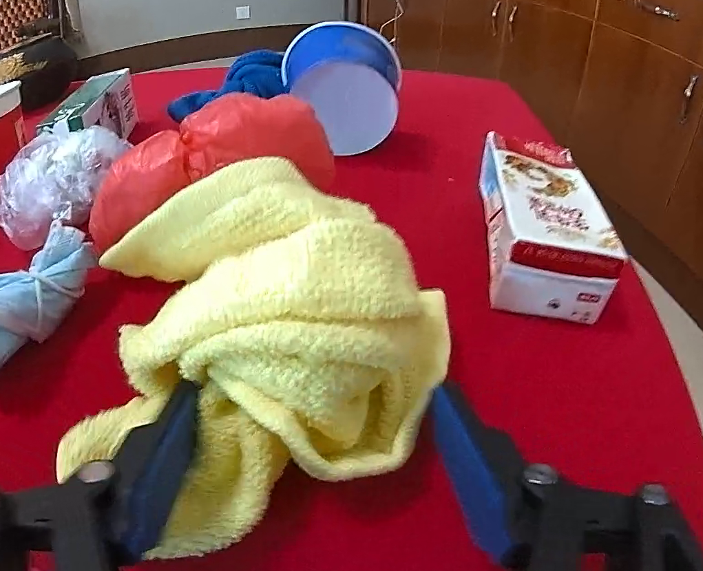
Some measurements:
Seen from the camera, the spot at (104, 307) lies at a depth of 15.9 cm.
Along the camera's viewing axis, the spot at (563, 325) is 16.3 cm out.
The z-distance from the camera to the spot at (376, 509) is 10.8 cm.
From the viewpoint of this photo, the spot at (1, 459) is 10.1 cm away.
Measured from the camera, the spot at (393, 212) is 21.9 cm away.
